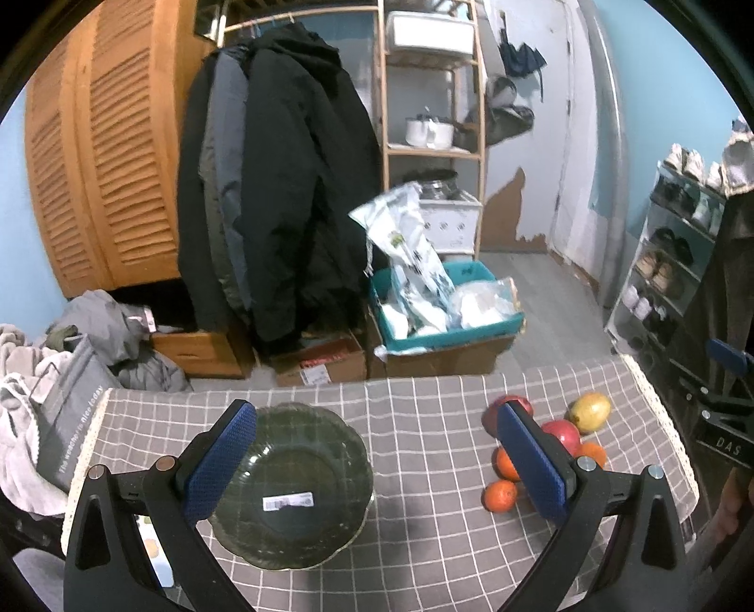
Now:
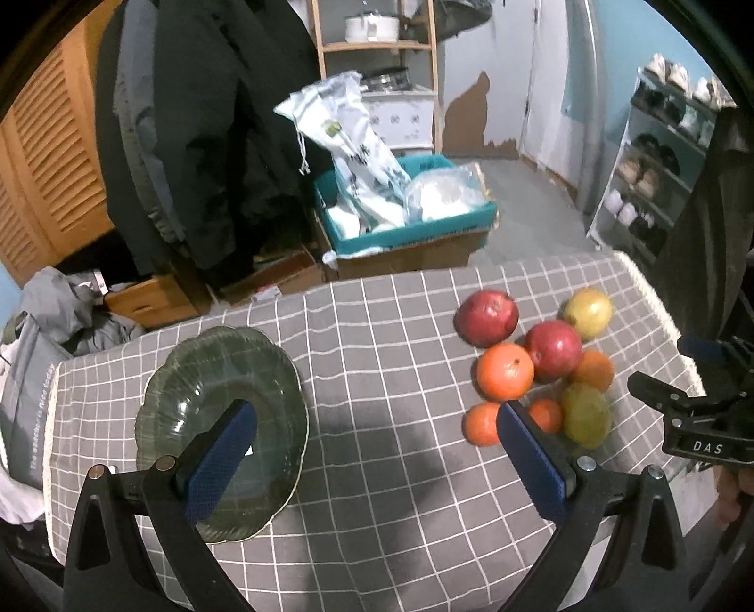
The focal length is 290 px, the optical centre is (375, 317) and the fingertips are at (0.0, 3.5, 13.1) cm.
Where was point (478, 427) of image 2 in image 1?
[494, 498]
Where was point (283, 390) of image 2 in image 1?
[348, 459]
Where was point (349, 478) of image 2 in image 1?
[395, 529]
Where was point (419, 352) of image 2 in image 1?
[454, 440]
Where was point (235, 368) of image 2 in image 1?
[304, 437]
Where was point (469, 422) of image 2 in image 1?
[487, 494]
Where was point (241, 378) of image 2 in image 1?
[307, 445]
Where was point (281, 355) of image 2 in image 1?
[351, 434]
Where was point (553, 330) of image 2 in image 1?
[558, 427]
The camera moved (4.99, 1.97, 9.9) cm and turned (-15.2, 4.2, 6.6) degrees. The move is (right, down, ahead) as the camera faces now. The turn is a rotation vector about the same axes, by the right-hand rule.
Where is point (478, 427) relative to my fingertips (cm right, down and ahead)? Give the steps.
Same point in image 1: (494, 498)
Lens distortion: too large to triangulate
Depth by eye ≈ 25.5 cm
Right of the camera ≈ 10.1 cm
Down from the camera ≈ 10.7 cm
From the fingertips = (right, down, depth) − fingertips = (10.1, 10.7, 25.5) − (0.0, 3.5, 13.1) = (10.1, 7.2, 12.4) cm
Between the fingers? no
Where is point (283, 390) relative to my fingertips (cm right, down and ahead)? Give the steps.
Same point in image 1: (348, 459)
Lens distortion: small
With the camera's turn undone = (348, 459) rotated by (15.2, -4.2, -6.6) degrees = (341, 377)
Shift in x = 341 − 283 = 58 px
Pixels from centre = 341 − 375 = -34 px
Depth = (focal length × move right − pixels from centre × move ahead) / shift = (290 × 4.99 − (-34) × 9.9) / 58 = (1447.1 − (-336.6)) / 58 = 1783.7 / 58 = 30.8 cm
Right of the camera ≈ -10.3 cm
Down from the camera ≈ 8.2 cm
From the fingertips = (right, down, depth) − fingertips = (-10.3, 8.2, 30.8) − (0.0, 3.5, 13.1) = (-10.3, 4.7, 17.7) cm
Between the fingers? no
